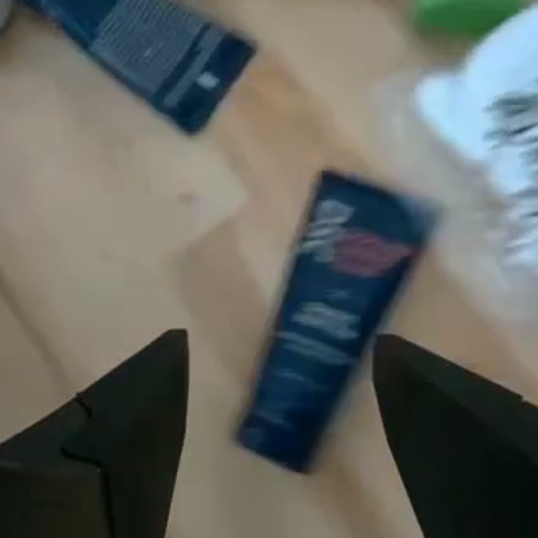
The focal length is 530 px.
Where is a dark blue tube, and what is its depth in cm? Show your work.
Position in the image: (369, 225)
Opposite edges: (276, 462), (381, 189)
Span in the image = sqrt((381 - 276)**2 + (462 - 189)**2) = 292 px
Real span ~ 10.9 cm
Depth = focal length * real span / span in the image = 530 * 10.9 / 292 = 19.8 cm
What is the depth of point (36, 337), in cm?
22.3
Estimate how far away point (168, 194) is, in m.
0.22
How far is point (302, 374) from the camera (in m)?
0.19
